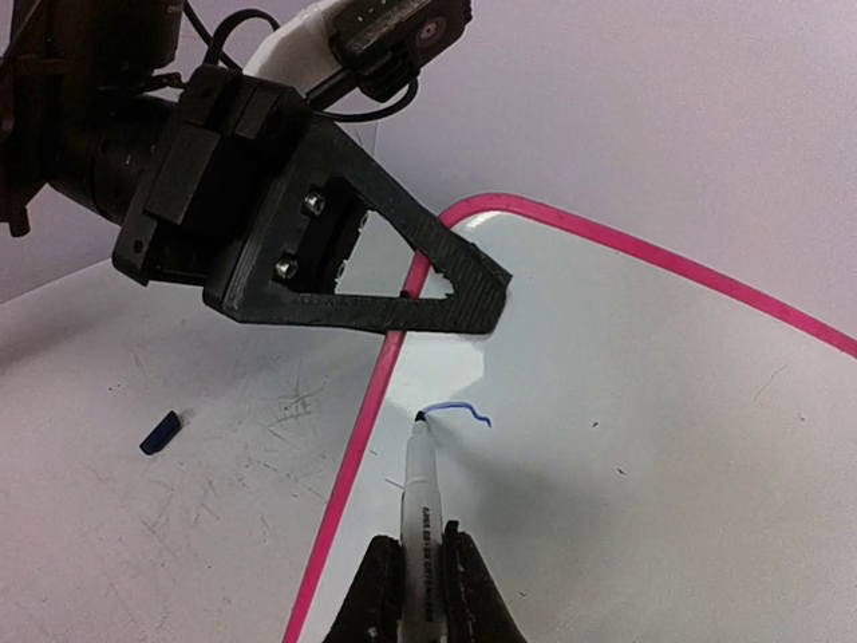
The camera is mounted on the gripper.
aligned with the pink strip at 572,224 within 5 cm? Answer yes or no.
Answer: no
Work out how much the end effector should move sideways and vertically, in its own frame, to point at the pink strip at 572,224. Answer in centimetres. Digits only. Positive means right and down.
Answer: +4.5, -5.5
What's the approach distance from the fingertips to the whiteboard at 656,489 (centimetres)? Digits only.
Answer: 3.1
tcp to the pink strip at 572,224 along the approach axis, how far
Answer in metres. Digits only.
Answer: 0.072
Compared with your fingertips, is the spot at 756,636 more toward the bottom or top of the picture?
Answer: bottom
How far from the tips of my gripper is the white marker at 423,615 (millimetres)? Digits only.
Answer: 22
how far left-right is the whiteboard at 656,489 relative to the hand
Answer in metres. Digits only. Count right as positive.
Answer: +0.075
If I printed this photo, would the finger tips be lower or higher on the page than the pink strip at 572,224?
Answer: lower
